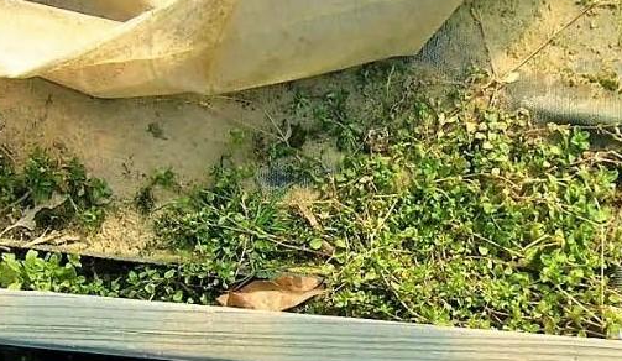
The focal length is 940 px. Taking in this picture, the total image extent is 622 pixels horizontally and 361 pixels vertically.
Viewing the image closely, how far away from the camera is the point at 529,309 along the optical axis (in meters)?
2.10

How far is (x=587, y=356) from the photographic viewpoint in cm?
180

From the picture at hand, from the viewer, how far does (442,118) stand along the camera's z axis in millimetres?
2246

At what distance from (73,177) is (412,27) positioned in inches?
34.0

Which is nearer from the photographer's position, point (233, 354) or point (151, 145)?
point (233, 354)

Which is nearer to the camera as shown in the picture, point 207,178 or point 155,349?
point 155,349

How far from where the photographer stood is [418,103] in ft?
7.41

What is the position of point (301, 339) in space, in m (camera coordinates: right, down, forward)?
(-0.02, 0.31, 1.89)

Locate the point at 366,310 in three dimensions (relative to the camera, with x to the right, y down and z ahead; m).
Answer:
(0.13, 0.30, 2.14)

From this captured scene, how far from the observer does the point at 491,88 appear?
225cm

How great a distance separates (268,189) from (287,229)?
11cm

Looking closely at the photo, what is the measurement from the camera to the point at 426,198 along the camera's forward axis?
86.1 inches

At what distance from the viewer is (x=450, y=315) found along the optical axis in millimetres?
2105

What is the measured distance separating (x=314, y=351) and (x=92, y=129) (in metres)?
0.82

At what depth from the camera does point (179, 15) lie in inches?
81.0

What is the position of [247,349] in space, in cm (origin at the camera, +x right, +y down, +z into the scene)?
(-12, 33, 190)

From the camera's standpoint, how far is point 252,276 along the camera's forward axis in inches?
86.2

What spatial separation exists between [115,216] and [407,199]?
2.24ft

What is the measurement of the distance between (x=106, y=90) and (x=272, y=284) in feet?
1.90

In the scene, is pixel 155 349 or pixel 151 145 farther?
pixel 151 145

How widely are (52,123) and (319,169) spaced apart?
64cm
